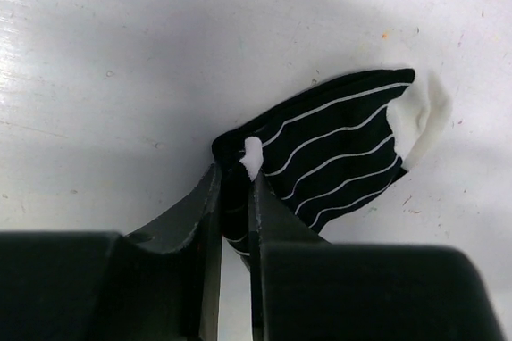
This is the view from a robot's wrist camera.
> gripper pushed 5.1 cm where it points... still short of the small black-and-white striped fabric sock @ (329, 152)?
no
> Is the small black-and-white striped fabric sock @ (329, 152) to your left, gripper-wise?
no
